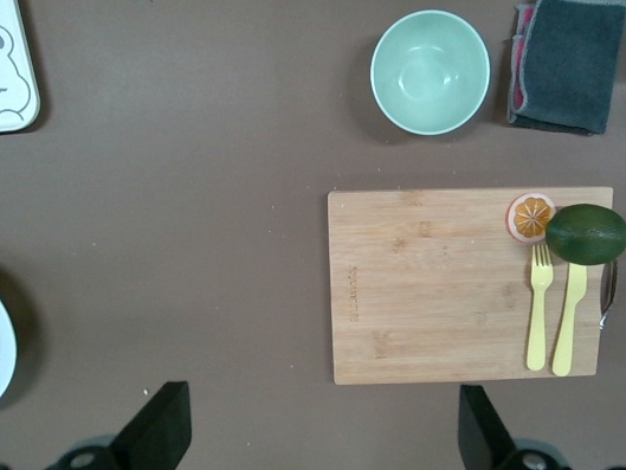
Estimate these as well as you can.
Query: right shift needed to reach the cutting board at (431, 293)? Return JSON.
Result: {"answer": true}
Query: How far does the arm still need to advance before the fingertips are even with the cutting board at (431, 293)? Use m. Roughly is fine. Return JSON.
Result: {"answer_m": 0.38}
